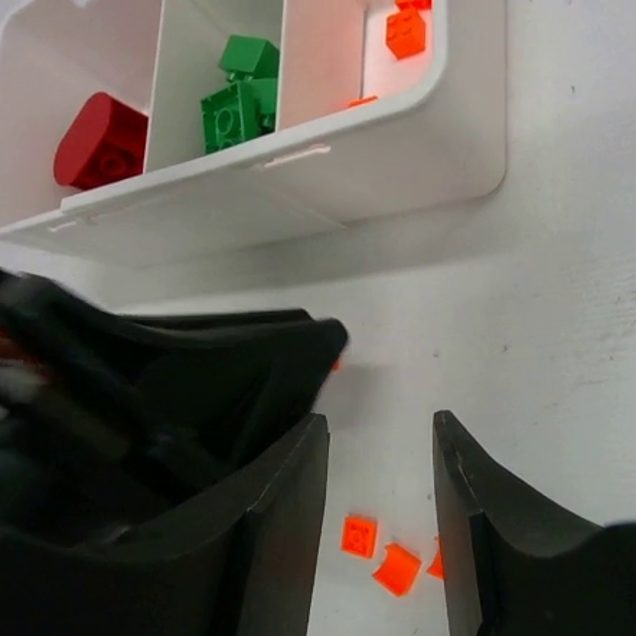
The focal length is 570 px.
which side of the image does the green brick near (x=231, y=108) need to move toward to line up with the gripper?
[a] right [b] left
a

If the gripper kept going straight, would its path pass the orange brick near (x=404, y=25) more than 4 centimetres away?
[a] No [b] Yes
a

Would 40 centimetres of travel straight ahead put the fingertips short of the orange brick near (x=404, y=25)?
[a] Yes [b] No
b

